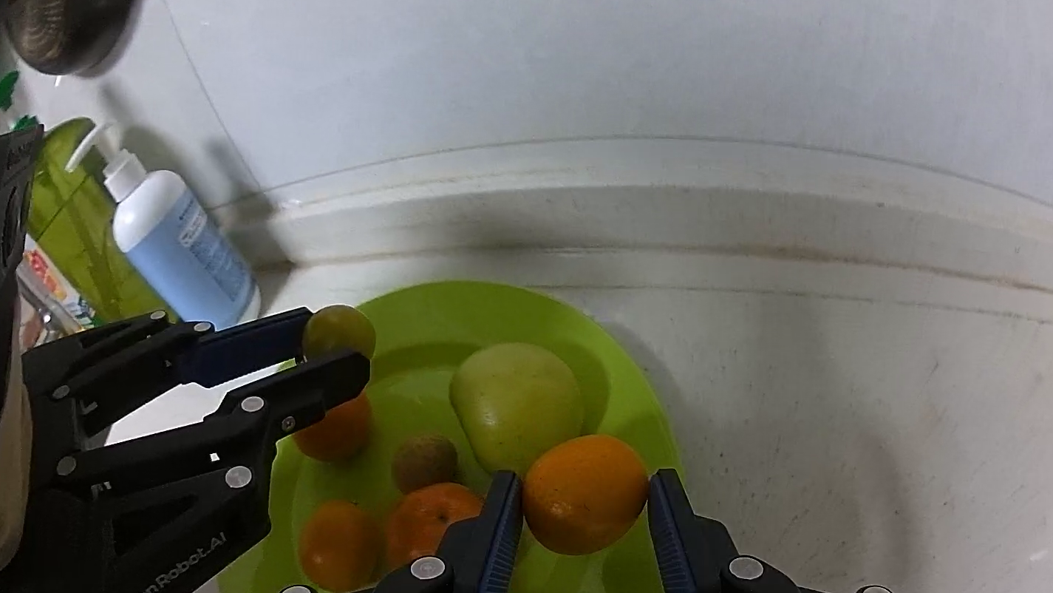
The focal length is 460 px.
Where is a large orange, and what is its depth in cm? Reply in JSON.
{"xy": [584, 492], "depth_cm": 10.7}
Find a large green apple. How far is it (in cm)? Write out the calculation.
Pixel: (516, 409)
Edges: (462, 430), (576, 377)
Span in pixels = √((576 − 462)² + (430 − 377)²) = 126 px
Real span ≈ 4.4 cm
Distance = focal length × real span / span in pixels = 460 × 4.4 / 126 = 16.1 cm
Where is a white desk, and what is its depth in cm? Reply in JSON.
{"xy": [912, 443], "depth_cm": 16.8}
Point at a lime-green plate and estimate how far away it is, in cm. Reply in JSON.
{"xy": [638, 384], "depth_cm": 17.9}
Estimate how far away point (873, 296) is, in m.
0.21
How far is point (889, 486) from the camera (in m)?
0.16
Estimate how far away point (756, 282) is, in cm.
22.8
